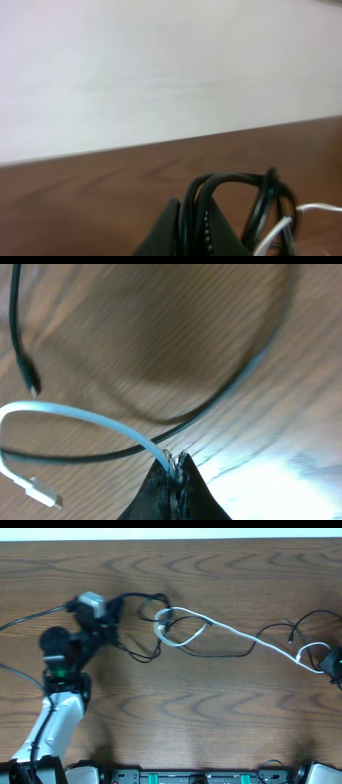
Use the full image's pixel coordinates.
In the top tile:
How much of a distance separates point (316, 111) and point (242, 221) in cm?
55.2

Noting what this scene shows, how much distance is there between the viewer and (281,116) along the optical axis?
26.44 inches

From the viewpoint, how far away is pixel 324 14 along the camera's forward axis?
532mm

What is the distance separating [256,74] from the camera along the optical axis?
1.794 ft

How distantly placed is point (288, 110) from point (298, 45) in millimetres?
196

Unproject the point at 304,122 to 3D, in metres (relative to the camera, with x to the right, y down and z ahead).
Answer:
(0.448, -0.020, 0.736)

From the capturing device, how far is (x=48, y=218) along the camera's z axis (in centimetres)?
34.7

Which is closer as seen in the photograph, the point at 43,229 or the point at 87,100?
the point at 43,229

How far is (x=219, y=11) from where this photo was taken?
433 millimetres

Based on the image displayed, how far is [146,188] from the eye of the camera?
0.419 metres

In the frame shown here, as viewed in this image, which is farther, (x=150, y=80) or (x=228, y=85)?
(x=228, y=85)

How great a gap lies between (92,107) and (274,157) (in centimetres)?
43.2

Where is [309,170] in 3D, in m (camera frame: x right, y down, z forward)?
(0.333, 0.102, 0.527)

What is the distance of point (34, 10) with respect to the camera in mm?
337

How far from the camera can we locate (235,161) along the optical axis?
1.703ft

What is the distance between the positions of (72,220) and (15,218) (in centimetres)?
7.4

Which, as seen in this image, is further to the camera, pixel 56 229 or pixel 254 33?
pixel 254 33
